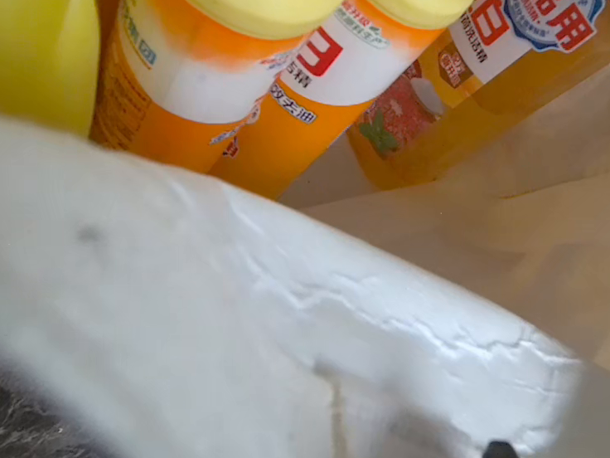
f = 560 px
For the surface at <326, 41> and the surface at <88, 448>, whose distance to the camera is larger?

surface at <88, 448>

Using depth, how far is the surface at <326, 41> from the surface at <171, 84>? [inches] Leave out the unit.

2.0

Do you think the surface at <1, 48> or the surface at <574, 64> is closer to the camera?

surface at <1, 48>

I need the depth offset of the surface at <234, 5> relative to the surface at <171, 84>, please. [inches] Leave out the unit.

-1.3

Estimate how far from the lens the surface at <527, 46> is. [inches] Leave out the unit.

9.7

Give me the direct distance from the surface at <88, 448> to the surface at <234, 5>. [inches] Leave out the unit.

8.4

